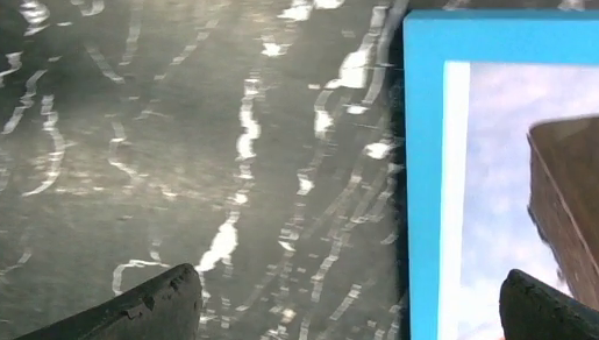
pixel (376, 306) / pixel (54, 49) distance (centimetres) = 23.3
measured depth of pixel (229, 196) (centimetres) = 24.6
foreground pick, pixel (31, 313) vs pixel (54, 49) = pixel (54, 49)
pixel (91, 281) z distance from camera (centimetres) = 23.0
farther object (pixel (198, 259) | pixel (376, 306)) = pixel (376, 306)
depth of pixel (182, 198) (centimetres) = 23.5
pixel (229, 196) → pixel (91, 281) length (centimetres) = 7.1
